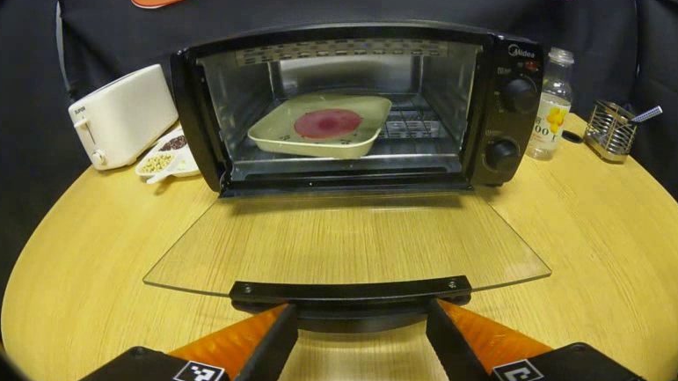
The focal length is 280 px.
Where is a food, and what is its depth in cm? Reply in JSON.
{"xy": [326, 123], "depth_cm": 31.5}
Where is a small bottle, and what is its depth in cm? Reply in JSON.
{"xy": [561, 59], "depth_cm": 26.4}
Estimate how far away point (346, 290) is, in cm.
15.3
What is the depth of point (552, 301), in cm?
17.8
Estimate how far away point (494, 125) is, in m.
0.230
